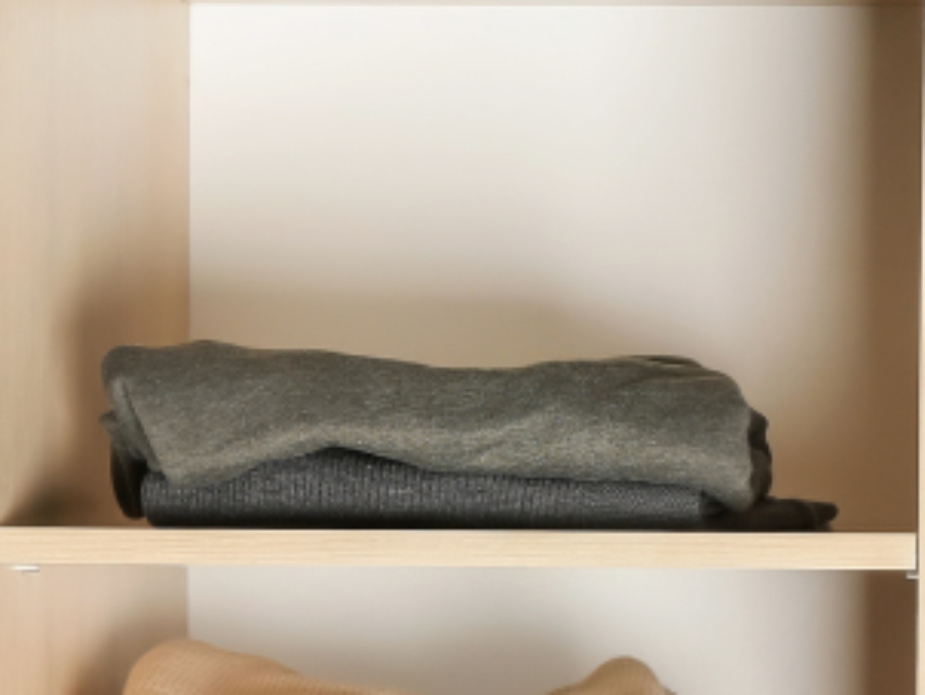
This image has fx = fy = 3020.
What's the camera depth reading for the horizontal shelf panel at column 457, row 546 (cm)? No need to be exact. Approximately 133 centimetres.
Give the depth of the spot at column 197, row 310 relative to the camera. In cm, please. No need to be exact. Approximately 162 centimetres.
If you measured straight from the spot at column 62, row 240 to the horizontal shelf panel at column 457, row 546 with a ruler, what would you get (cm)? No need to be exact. Approximately 25 centimetres.
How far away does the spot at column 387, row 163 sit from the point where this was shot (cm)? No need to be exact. Approximately 161 centimetres.
